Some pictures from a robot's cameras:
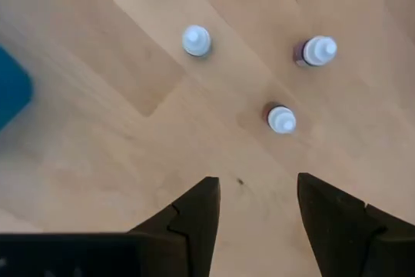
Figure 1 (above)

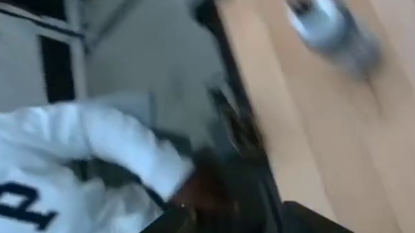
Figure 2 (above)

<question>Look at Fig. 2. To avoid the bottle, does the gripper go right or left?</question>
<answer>Left</answer>
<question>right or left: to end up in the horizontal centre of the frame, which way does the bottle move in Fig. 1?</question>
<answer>Left</answer>
